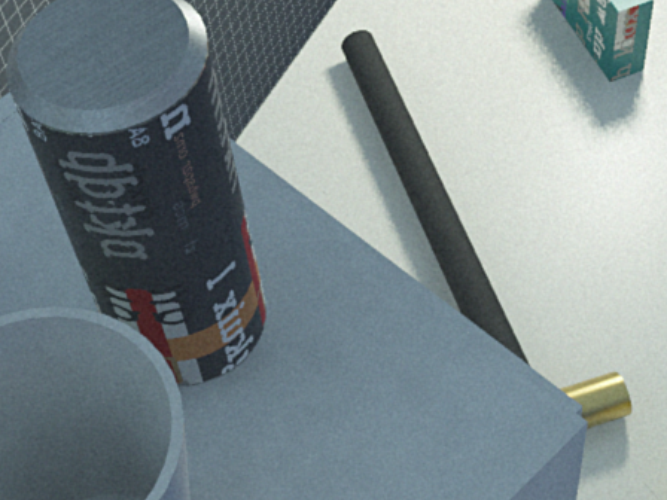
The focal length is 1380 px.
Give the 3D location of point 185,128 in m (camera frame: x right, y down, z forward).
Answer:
(-0.038, -0.031, 0.353)

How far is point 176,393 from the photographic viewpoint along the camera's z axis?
1.129ft

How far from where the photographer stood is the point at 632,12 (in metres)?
0.914

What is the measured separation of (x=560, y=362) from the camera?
2.748 feet

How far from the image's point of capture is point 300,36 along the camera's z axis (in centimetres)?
165.4

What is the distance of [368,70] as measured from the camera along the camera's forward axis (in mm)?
956

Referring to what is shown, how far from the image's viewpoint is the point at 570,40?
3.248 feet

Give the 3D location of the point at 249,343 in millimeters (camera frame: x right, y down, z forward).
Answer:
(-27, 30, 443)

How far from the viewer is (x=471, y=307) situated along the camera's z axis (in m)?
0.838

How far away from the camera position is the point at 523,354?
0.819m

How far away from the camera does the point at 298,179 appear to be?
937 mm

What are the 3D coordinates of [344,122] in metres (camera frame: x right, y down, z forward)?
(0.008, -0.089, 0.963)
